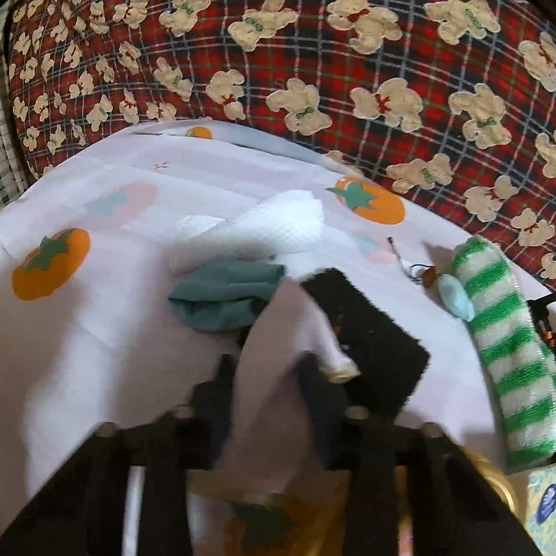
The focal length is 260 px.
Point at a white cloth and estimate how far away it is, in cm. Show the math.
Location: (283, 224)
Opposite edges: (175, 242), (322, 216)
Apparent span = sqrt((322 - 175)**2 + (242 - 216)**2) = 149 px
Actual span ~ 10.3 cm
Depth = focal length * actual span / apparent span = 260 * 10.3 / 149 = 18.0 cm
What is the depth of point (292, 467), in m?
0.084
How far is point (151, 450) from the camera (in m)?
0.060
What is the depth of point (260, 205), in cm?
17.5
